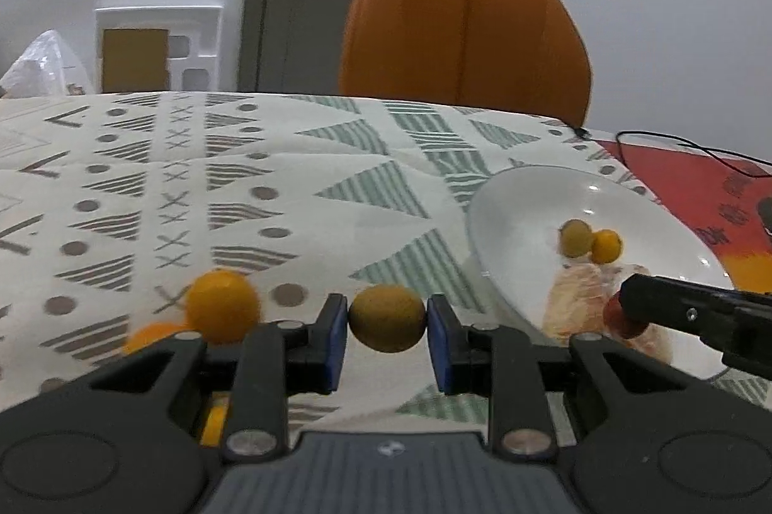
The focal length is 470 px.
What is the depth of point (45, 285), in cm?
20.0
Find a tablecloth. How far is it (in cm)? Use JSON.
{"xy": [141, 184], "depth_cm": 29.5}
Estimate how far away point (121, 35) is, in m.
1.325
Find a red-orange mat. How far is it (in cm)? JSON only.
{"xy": [701, 184], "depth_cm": 51.9}
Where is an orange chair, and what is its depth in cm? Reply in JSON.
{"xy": [464, 31], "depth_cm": 75.4}
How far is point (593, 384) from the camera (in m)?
0.074
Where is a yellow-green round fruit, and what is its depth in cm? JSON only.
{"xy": [386, 319], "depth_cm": 13.6}
